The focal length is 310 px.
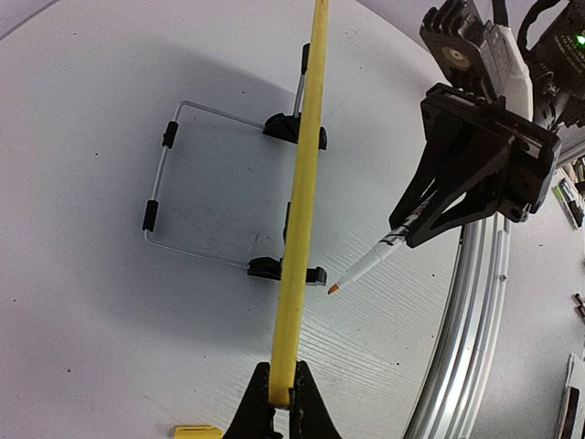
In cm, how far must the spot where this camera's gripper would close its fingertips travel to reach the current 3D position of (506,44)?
17.2

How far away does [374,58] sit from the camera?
0.47 metres

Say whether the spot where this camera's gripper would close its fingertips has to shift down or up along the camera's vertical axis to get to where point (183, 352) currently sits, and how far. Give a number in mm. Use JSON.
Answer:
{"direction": "down", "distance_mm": 66}

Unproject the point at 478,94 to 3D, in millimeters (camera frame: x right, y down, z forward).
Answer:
(111, -68, 146)

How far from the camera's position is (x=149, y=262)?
254 mm

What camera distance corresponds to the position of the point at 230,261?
280mm

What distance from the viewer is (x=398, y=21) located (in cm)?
55.6

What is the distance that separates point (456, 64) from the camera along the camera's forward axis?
13.4 centimetres

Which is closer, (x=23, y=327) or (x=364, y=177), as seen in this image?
(x=23, y=327)

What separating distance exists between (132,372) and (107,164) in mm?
195

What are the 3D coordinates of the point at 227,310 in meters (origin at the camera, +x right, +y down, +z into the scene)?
(-0.051, 0.085, 0.263)

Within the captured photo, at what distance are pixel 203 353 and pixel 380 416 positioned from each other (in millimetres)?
199

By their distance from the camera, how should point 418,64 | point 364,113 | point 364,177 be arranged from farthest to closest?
point 418,64
point 364,113
point 364,177

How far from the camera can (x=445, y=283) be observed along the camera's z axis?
0.36m

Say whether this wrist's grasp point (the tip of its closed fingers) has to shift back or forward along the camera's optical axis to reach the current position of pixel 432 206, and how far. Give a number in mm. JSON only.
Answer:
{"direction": "forward", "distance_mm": 72}

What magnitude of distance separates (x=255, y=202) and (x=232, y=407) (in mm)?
196

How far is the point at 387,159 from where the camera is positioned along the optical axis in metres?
0.39

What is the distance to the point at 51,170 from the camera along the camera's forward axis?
246 mm

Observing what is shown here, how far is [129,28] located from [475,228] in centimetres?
56.8

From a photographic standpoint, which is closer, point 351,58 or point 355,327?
point 355,327

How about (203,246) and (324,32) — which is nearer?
(324,32)

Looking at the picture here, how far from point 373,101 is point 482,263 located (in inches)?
11.20

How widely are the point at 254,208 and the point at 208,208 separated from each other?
0.148ft

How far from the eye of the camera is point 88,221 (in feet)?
0.81

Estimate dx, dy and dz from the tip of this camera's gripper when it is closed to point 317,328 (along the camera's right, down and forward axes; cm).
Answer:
(3.1, 5.9, 19.1)

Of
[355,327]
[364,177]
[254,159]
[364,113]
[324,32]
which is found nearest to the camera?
[324,32]

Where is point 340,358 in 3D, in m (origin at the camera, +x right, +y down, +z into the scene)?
(0.055, 0.142, 0.282)
